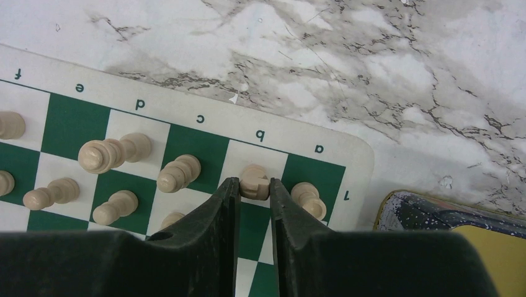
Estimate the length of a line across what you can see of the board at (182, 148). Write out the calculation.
Actual size: about 22.1 cm
Edge pixels: (17, 139), (374, 159)
Size in the image = sqrt((374 - 17)^2 + (159 - 139)^2) = 358 px
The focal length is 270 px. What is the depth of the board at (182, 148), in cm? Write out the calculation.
Depth = focal length * actual size / size in the image = 270 * 22.1 / 358 = 16.7 cm
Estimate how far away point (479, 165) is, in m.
0.172
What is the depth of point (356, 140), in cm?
16.7
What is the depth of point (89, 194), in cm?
16.8
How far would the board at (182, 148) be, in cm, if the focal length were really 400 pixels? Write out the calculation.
Depth = focal length * actual size / size in the image = 400 * 22.1 / 358 = 24.7 cm
